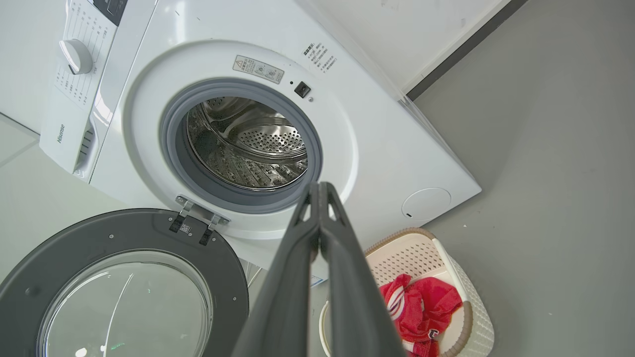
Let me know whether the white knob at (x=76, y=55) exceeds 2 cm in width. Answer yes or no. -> Yes.
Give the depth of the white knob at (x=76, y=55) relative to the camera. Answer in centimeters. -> 38.4 cm.
